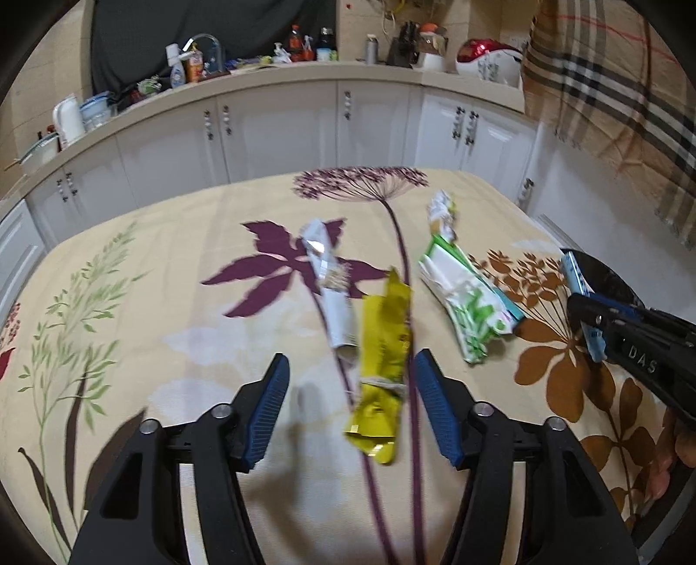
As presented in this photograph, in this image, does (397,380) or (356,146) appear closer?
(397,380)

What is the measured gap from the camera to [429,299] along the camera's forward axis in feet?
0.573

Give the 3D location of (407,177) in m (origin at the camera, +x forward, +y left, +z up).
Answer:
(0.312, -0.071, 0.145)

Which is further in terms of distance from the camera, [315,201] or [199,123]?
[199,123]

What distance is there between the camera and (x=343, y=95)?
2.582 ft

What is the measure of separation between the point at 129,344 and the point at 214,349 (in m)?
0.075

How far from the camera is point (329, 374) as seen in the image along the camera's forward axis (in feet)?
0.452

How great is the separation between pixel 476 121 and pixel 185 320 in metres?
0.882

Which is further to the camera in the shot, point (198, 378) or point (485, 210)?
point (485, 210)

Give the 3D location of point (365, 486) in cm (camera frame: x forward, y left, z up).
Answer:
(9.8, -0.6, -8.9)

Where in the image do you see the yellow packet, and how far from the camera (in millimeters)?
(382, 361), 123 millimeters

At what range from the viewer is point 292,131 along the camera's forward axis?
84.4 cm

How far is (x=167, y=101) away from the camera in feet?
1.867

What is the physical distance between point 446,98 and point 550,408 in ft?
3.227

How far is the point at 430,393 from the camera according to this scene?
9.6 cm

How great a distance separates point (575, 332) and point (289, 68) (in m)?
1.002

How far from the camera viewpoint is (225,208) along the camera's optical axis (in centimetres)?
25.9

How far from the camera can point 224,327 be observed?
155 mm
